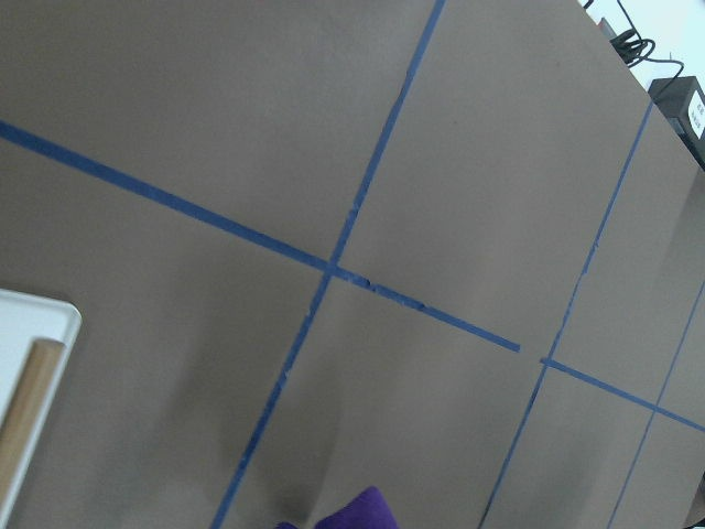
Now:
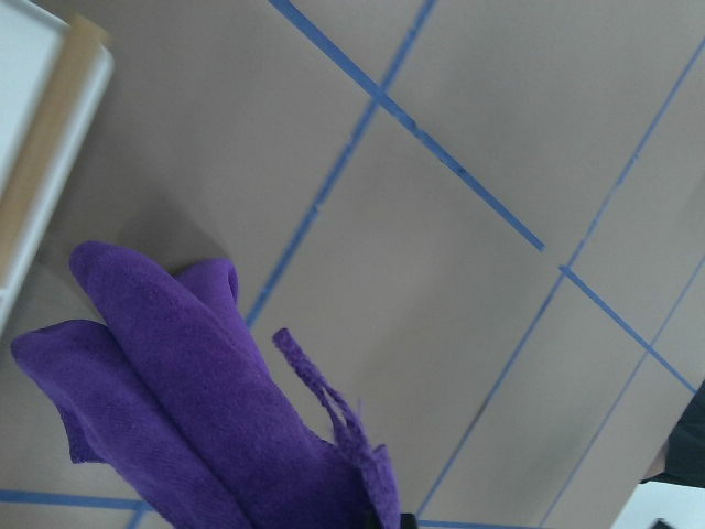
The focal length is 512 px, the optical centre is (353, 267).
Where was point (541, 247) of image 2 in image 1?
[516, 348]
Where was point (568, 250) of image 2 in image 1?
[546, 344]
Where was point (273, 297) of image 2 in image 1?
[260, 461]
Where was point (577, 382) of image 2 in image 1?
[585, 459]
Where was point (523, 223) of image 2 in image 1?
[494, 333]
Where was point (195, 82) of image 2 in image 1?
[161, 306]
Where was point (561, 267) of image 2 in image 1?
[542, 360]
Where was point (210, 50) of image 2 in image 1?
[171, 278]
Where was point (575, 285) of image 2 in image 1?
[561, 372]
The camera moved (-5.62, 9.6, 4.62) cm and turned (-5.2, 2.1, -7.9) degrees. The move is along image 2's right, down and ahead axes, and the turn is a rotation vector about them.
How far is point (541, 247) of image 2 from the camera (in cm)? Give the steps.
Match in image 1: (516, 348)
Lens distortion: small
Without the rotation = (516, 348) rotated by (5.2, -2.1, 7.9) degrees = (485, 320)
Shift in y = 320 - 247 = 73 px
Pixels from centre = 320 - 267 = 53 px
Depth = (focal length × move down - pixels from centre × move ahead) / shift = (512 × 9.6 - 53 × 4.62) / 73 = (4915.2 - 244.86) / 73 = 4670.34 / 73 = 64.0 cm
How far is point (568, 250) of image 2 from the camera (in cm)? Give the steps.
Match in image 1: (546, 344)
Lens distortion: small
Without the rotation = (546, 344) rotated by (5.2, -2.1, 7.9) degrees = (514, 320)
Shift in y = 320 - 250 = 70 px
Pixels from centre = 320 - 267 = 53 px
Depth = (focal length × move down - pixels from centre × move ahead) / shift = (512 × 9.6 - 53 × 4.62) / 70 = (4915.2 - 244.86) / 70 = 4670.34 / 70 = 66.7 cm
